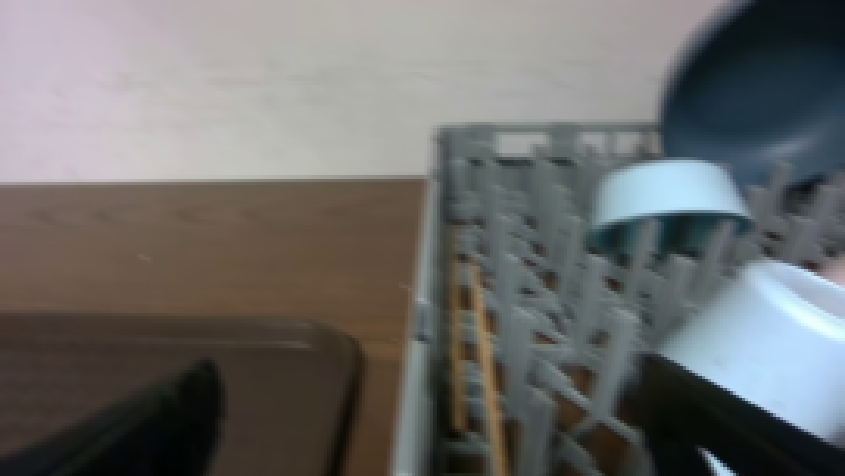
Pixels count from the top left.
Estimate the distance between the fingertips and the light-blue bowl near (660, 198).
27.3 centimeters
